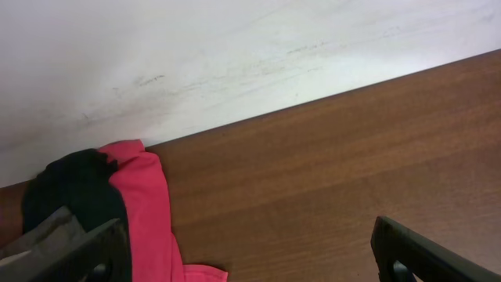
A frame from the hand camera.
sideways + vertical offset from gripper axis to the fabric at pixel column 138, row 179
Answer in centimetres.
The gripper should go 19.0 cm left and 17.2 cm down.

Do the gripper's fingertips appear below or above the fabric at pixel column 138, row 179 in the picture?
The gripper's fingertips appear below the fabric at pixel column 138, row 179 in the picture.

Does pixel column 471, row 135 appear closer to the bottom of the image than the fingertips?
No.

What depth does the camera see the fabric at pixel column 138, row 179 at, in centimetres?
Looks like 42.5 cm.

